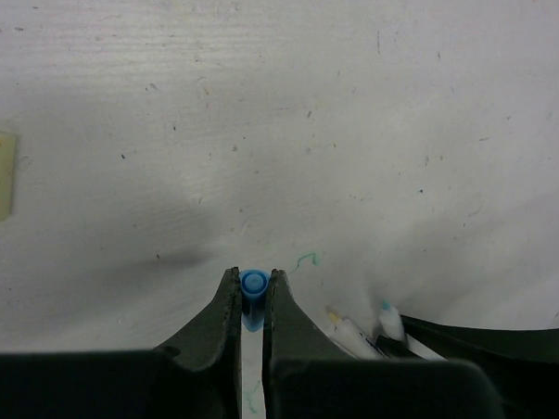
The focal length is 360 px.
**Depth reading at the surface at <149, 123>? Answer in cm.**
From where the picture was taken, the surface at <149, 123> is about 15.0 cm away.

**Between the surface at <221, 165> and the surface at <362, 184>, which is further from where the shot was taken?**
Comparing the surface at <221, 165> and the surface at <362, 184>, the more distant object is the surface at <362, 184>.

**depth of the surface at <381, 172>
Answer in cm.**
Measured from the camera, the surface at <381, 172> is 22.3 cm away.

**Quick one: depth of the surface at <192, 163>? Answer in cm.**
The range from the camera to the surface at <192, 163> is 16.3 cm.

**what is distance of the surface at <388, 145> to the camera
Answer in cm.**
Seen from the camera, the surface at <388, 145> lies at a depth of 22.0 cm.

